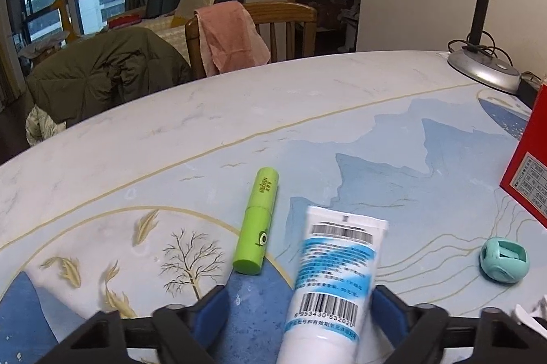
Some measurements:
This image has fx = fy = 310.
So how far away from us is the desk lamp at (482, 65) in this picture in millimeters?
approximately 433 millimeters
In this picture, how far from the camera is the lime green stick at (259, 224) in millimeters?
approximately 182 millimeters
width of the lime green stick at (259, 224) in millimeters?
approximately 17 millimeters
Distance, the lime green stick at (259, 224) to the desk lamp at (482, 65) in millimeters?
approximately 522 millimeters
